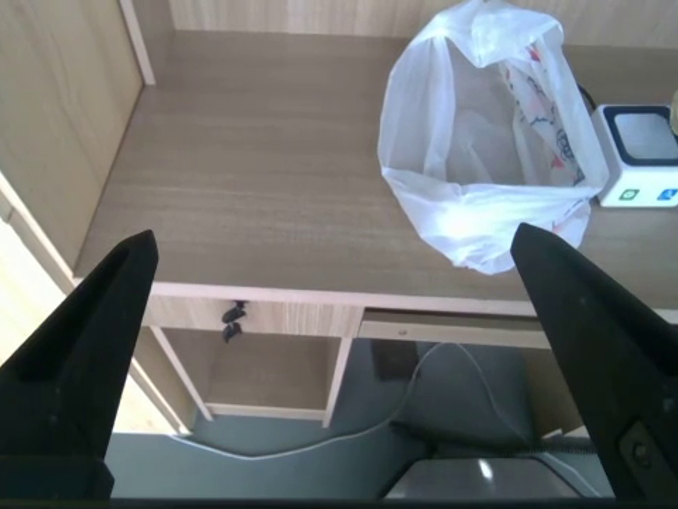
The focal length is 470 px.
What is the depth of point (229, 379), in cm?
103.0
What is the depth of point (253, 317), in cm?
56.6
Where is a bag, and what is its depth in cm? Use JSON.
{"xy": [480, 127], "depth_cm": 60.0}
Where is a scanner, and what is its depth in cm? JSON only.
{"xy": [647, 156], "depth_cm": 51.8}
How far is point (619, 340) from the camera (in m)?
0.089
